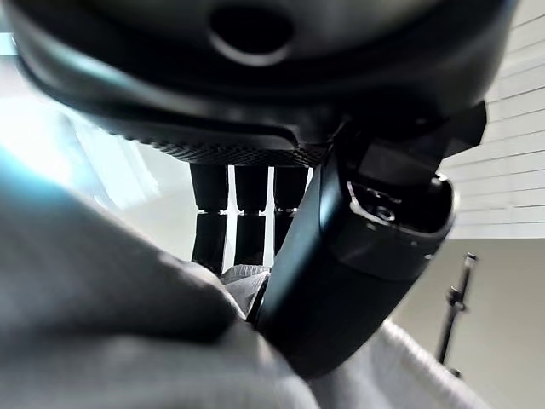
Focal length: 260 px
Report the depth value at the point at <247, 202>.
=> About 0.154 m.
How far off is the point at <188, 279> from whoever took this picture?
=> About 0.092 m.
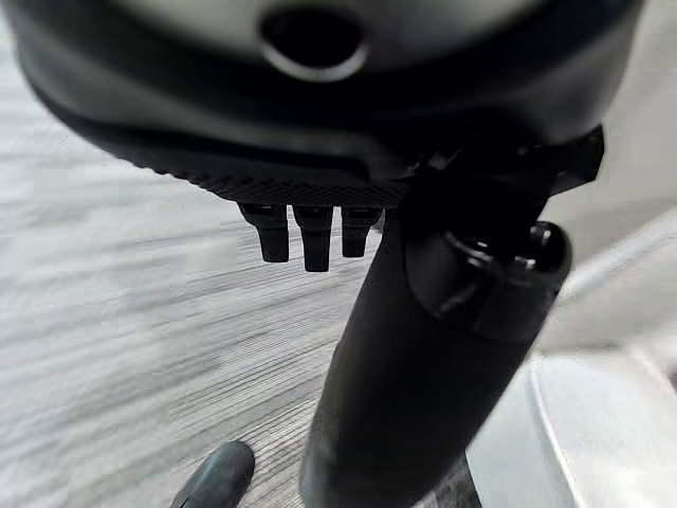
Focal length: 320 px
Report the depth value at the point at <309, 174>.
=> About 0.063 m.
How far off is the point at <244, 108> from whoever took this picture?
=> About 0.063 m.
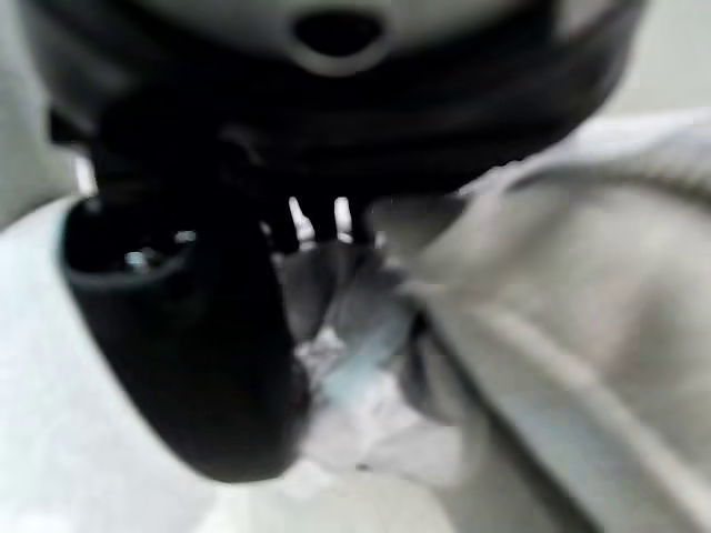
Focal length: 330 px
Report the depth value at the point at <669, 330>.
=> About 0.084 m.
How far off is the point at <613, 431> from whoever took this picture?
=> About 0.077 m.
